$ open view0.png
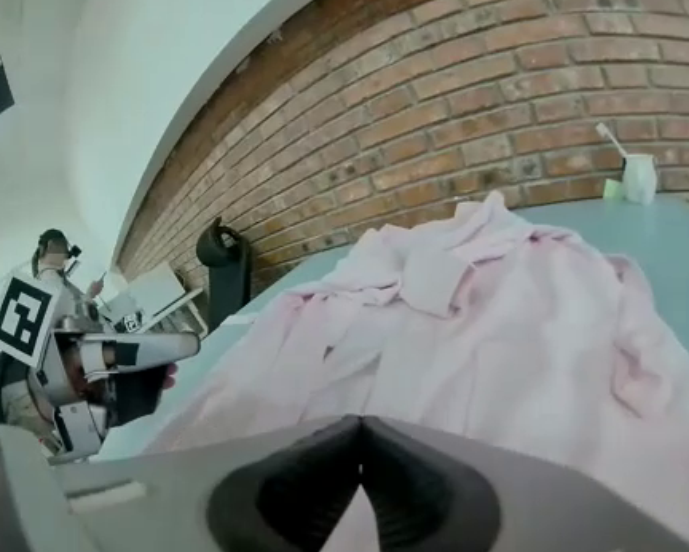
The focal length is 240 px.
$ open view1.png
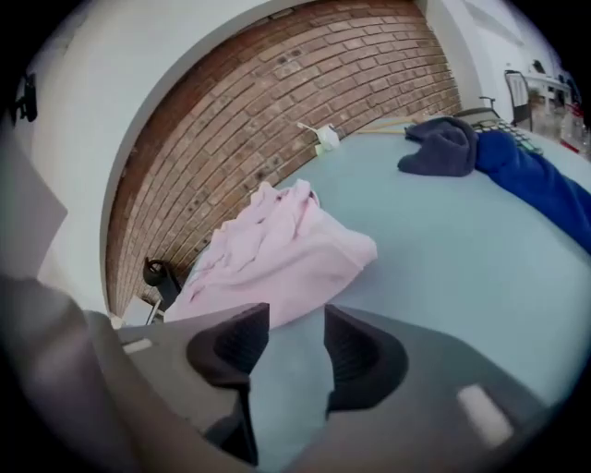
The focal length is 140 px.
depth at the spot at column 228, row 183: 595 millimetres.
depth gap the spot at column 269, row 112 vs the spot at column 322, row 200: 182 millimetres.
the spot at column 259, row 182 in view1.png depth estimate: 617 millimetres.
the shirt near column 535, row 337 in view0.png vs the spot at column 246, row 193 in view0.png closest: The shirt near column 535, row 337 in view0.png.
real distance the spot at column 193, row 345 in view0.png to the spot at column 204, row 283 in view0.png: 1400 millimetres.
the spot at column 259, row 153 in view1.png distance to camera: 546 millimetres.
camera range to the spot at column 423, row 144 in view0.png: 529 millimetres.
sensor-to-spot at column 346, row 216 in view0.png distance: 723 millimetres.
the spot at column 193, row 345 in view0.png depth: 204 millimetres.
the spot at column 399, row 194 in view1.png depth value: 164 millimetres.
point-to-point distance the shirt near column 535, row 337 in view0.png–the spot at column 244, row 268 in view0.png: 766 millimetres.
